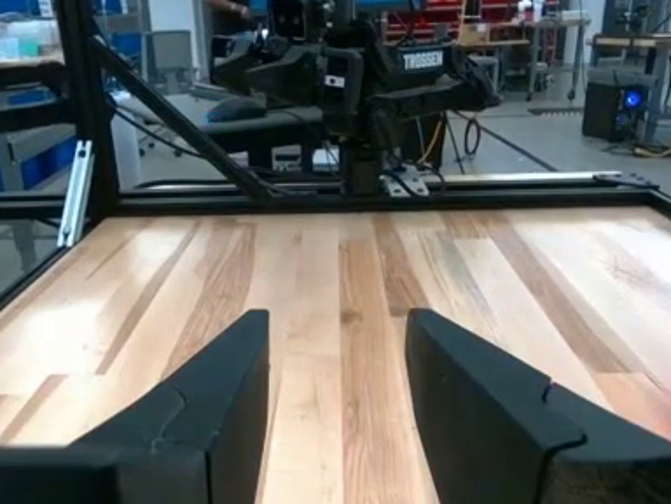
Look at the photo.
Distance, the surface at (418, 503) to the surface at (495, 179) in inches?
24.5

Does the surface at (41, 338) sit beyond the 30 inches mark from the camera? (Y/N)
N

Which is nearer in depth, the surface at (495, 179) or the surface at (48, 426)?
surface at (48, 426)

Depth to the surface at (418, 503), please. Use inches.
12.1

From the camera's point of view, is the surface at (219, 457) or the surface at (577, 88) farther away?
surface at (577, 88)

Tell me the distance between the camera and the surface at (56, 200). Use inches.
32.4

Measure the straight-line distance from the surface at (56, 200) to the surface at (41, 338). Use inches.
17.0

